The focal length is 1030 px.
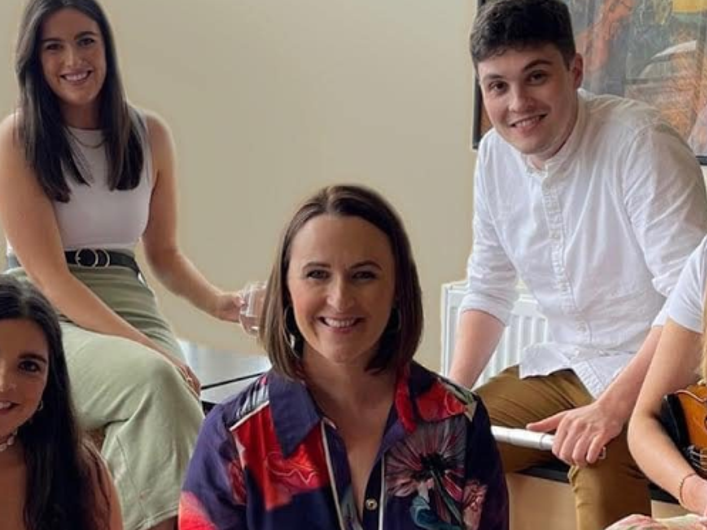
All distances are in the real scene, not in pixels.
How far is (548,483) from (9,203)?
1092 mm

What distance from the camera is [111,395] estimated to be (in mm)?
1796

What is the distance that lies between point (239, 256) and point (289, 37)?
28.6 inches

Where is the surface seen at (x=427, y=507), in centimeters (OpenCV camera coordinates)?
(9, 29, 121)

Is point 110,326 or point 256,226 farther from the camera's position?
point 256,226

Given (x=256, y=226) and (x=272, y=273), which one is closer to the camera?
(x=272, y=273)

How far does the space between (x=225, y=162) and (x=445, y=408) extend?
2.23m

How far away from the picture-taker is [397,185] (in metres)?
2.99

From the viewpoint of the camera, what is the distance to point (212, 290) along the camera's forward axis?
2165 millimetres

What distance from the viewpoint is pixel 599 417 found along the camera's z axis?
5.12 feet

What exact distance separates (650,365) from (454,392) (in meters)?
0.38

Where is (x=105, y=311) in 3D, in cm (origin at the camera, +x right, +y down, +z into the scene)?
(-45, 9, 191)

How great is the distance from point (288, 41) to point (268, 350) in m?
2.09

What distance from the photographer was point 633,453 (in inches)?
56.3

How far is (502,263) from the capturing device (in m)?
1.95

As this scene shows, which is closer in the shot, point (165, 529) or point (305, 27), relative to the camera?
point (165, 529)

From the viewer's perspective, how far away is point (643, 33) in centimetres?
239

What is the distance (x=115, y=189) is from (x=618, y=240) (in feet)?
3.14

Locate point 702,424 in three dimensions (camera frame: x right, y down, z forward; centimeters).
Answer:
(46, 21, 134)

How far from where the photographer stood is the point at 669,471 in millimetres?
1348

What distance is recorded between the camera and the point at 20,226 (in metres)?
1.92

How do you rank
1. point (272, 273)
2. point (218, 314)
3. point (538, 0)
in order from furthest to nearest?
1. point (218, 314)
2. point (538, 0)
3. point (272, 273)

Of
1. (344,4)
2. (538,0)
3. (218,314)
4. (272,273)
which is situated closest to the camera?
(272,273)
